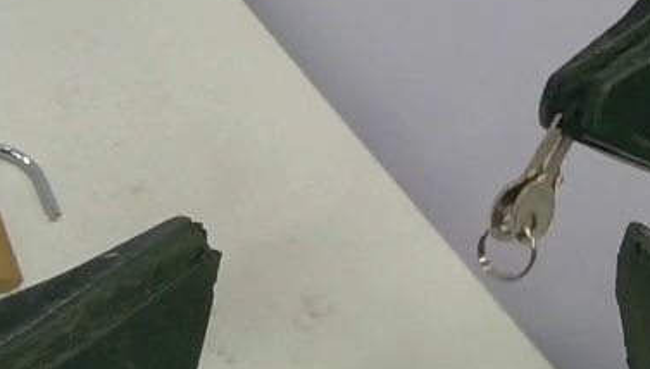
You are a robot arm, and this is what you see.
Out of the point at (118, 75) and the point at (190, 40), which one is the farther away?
The point at (190, 40) is the more distant one.
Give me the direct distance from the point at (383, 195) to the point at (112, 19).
Estimated: 32.0 cm.
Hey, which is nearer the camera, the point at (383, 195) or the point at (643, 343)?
the point at (643, 343)
